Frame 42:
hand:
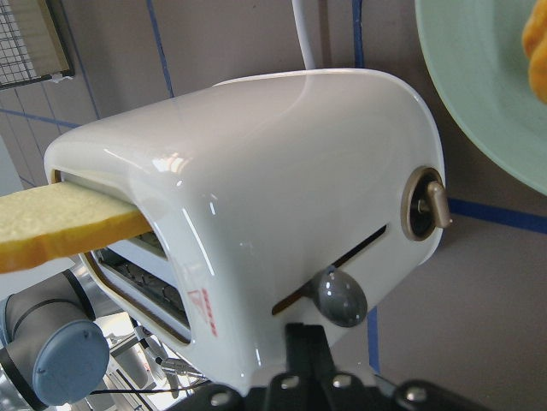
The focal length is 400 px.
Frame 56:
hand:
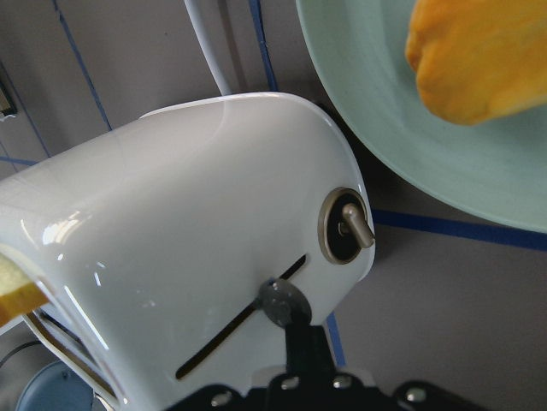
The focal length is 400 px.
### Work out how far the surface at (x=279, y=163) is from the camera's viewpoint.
Roughly 0.184 m.

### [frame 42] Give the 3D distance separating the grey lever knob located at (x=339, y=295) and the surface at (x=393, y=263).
Somewhere around 0.070 m.

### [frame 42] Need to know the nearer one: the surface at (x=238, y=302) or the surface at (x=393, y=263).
The surface at (x=238, y=302).

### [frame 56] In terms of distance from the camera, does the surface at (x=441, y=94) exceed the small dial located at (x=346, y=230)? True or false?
False.

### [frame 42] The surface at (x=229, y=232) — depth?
That's 0.138 m.

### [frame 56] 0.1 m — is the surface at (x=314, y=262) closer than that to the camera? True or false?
False.

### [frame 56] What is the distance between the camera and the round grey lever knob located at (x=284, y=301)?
That's 0.160 m.

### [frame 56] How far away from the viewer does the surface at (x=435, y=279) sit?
Looks like 0.235 m.

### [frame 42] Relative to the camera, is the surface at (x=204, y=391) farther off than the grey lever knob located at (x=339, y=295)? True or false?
False.

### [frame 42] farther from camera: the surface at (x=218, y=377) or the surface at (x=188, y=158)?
Looks like the surface at (x=218, y=377).

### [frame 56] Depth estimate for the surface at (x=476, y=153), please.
I'd say 0.175 m.

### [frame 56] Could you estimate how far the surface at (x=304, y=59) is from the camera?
Around 0.220 m.

